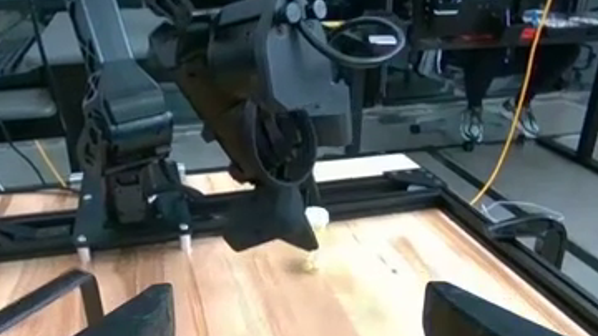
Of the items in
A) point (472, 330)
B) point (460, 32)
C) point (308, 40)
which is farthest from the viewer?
point (460, 32)

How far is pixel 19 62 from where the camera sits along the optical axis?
1.005 metres

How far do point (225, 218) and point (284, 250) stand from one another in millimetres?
84

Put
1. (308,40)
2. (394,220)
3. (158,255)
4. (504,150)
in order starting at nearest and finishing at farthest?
(308,40), (158,255), (394,220), (504,150)

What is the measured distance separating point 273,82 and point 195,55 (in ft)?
0.279

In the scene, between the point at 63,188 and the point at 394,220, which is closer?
the point at 394,220

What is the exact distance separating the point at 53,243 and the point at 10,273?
51mm

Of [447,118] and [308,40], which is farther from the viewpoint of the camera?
[447,118]

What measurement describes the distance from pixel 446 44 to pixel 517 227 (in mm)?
1779

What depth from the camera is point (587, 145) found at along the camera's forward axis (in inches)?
119.51

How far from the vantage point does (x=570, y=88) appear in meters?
3.943

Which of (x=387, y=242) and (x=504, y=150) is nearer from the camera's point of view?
(x=387, y=242)

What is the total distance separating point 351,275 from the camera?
52.1 centimetres

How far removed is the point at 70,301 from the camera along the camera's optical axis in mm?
471

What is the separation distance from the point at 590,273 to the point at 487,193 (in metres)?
0.698

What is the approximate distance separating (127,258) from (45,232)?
96 mm

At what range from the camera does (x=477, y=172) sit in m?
2.860

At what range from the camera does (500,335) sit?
8.0 centimetres

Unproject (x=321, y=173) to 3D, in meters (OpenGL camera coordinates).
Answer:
(0.028, -0.009, -0.740)

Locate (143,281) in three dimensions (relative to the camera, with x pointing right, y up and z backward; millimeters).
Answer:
(-150, -110, -502)

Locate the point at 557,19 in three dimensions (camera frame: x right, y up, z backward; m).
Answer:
(1.090, 0.626, -2.431)

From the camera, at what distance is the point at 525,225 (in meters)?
0.566

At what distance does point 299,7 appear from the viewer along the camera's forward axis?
361mm
